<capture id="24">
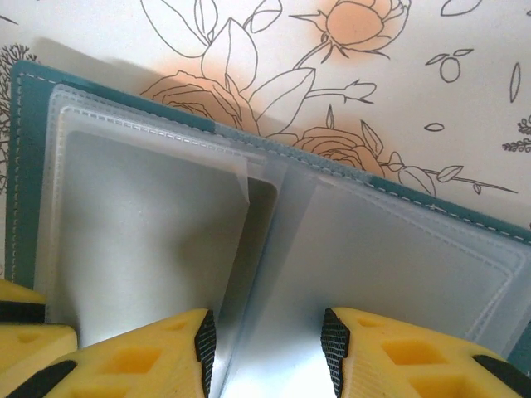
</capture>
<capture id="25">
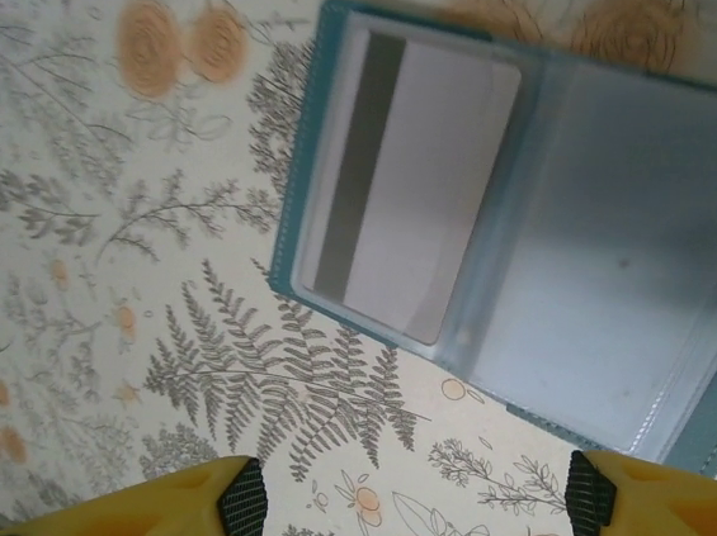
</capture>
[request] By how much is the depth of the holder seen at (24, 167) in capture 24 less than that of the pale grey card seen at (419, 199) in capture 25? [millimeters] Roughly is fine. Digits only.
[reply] 59
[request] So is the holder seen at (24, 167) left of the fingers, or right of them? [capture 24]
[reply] left
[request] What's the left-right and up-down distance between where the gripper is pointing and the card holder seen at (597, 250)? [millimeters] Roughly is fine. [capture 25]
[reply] right 49, up 25
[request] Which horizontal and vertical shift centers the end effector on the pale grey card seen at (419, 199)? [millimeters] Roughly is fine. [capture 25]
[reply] right 2, up 32
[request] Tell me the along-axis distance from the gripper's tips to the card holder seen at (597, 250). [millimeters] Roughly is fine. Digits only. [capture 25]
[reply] 54
